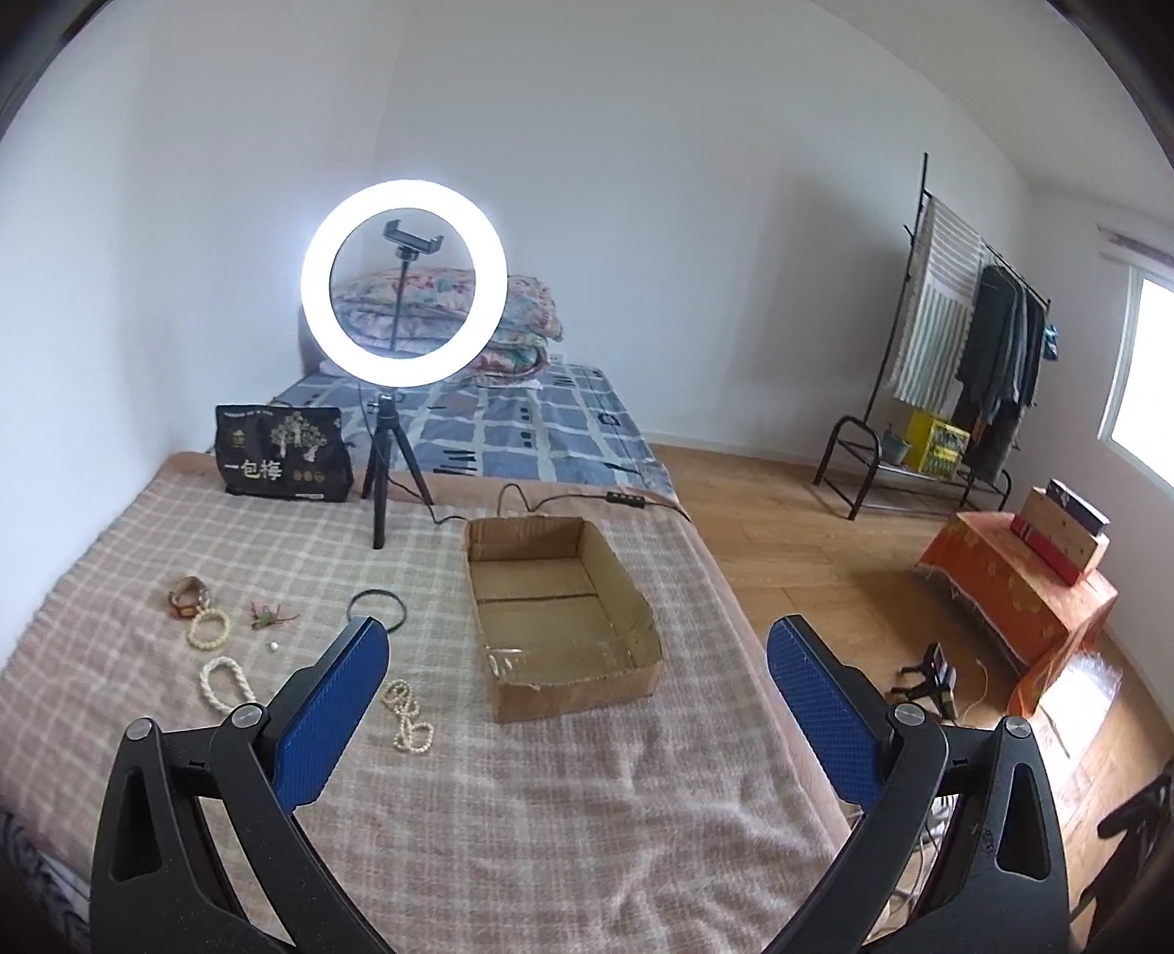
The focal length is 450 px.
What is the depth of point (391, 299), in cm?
110.6
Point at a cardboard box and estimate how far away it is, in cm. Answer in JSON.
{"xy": [564, 621], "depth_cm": 50.3}
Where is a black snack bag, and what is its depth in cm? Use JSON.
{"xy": [271, 452], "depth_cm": 57.5}
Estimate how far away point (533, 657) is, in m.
0.443
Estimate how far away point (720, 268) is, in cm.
163.9
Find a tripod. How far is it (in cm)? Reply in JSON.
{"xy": [413, 246], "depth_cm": 43.4}
